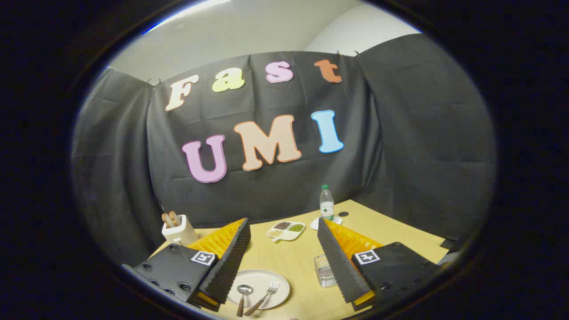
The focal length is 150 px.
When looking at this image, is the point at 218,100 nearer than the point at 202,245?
No

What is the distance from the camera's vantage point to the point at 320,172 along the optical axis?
32.18 inches

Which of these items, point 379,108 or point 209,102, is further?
point 379,108

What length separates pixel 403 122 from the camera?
25.76 inches

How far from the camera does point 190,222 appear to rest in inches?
29.45

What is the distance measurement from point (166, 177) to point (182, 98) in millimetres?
580

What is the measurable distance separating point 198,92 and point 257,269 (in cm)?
104.0

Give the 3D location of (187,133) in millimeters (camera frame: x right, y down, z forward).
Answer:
(-569, -212, 672)

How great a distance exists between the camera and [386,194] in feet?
2.847

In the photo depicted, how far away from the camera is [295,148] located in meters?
0.768

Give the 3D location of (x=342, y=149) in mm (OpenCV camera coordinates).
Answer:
(334, -113, 823)

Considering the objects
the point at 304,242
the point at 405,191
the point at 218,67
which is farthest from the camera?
the point at 405,191

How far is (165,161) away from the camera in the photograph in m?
0.678

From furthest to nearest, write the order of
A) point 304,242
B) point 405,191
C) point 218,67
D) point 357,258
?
point 405,191 > point 218,67 > point 304,242 > point 357,258

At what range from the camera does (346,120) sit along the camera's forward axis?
0.802m

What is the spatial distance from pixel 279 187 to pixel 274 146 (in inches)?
10.27

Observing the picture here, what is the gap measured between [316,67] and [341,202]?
3.327 ft

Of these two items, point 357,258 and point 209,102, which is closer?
point 357,258

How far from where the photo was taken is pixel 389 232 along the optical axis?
1.360 ft

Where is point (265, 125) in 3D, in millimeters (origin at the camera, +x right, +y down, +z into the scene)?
(-115, -244, 727)

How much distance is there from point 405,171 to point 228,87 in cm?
122.5

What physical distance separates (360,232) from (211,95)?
1082 millimetres

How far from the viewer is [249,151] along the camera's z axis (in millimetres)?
736
